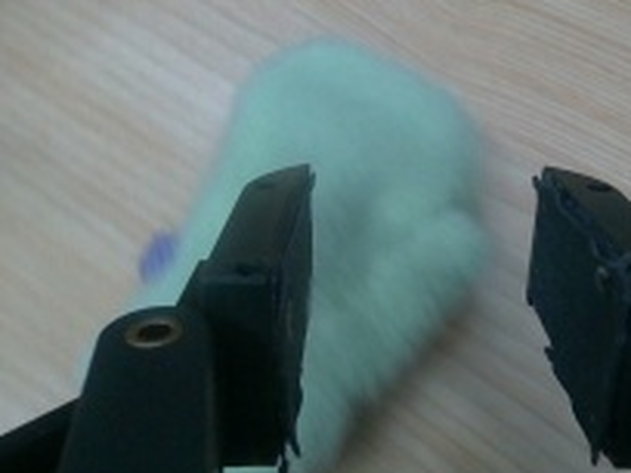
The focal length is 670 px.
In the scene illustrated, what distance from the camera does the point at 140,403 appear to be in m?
0.064

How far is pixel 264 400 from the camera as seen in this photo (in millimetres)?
79

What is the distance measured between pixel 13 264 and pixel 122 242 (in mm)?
29

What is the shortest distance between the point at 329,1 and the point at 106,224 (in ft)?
0.320

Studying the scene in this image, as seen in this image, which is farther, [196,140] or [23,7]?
[23,7]

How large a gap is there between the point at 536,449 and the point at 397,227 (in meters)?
0.060

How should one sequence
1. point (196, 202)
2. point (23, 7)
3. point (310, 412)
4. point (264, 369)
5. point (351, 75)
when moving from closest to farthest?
point (264, 369) → point (310, 412) → point (351, 75) → point (196, 202) → point (23, 7)

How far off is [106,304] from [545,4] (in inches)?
6.18

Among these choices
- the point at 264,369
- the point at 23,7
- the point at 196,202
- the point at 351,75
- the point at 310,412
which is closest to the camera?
the point at 264,369

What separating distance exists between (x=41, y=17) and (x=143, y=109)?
54 millimetres

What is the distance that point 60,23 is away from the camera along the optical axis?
8.60 inches

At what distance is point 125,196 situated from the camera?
19.1 centimetres

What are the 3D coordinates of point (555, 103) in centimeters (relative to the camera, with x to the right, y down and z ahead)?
(7.0, -3.9, 18.9)

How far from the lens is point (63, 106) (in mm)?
205

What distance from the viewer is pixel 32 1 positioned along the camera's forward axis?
224 mm

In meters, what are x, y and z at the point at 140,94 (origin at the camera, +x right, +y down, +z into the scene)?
(-0.053, -0.043, 0.204)

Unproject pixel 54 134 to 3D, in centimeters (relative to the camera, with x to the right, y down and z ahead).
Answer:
(-7.7, -3.0, 20.2)

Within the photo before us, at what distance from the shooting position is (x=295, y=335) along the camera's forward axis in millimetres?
87

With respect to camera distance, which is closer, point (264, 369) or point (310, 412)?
point (264, 369)

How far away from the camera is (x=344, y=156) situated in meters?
0.157

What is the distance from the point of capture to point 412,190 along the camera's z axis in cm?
15.2

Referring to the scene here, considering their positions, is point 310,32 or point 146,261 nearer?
point 146,261

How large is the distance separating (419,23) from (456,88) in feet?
0.088
